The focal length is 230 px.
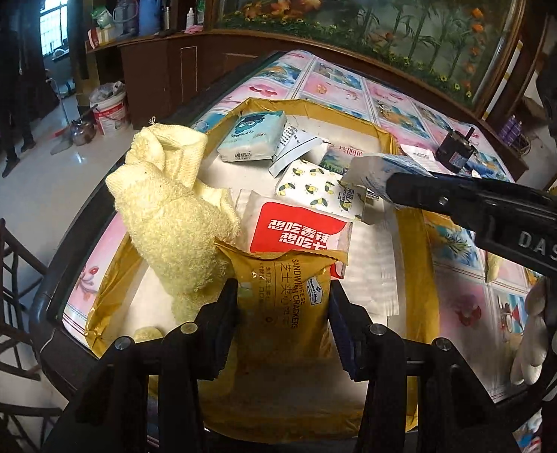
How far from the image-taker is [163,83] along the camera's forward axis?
3.677 ft

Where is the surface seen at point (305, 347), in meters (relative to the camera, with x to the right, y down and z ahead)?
(0.013, 0.056, 0.097)

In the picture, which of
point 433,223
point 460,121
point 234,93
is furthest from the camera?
point 460,121

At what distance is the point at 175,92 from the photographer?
47.29 inches

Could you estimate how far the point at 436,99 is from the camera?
99.6 cm

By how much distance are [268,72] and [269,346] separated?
453 millimetres

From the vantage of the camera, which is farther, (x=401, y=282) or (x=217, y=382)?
(x=401, y=282)

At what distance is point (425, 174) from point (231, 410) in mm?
166

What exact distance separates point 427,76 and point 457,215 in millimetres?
1503

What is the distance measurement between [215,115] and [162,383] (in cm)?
29.1

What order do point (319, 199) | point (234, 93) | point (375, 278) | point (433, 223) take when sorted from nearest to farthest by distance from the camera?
1. point (375, 278)
2. point (319, 199)
3. point (433, 223)
4. point (234, 93)

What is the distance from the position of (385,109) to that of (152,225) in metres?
0.493

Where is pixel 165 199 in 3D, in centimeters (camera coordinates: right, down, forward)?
(-5.5, -1.3, 10.3)

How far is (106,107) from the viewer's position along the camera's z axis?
1143 millimetres

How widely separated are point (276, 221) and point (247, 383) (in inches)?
3.88

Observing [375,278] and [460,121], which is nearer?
[375,278]

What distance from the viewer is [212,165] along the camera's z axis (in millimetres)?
210

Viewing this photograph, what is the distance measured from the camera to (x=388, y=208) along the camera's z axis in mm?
187

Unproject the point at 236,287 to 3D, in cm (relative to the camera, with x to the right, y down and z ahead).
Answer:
(-1.9, 2.8, 10.2)

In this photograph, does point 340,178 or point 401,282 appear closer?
point 401,282

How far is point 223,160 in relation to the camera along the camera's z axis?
0.213 metres

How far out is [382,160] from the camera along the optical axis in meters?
0.118

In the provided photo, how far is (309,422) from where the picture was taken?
3.39 inches
